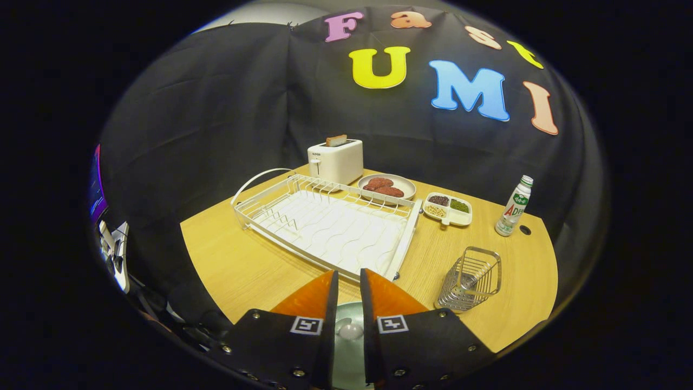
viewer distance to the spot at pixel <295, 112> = 86 cm
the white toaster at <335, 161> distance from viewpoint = 52 cm
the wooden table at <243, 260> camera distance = 31 cm
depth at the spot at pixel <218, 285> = 23 cm
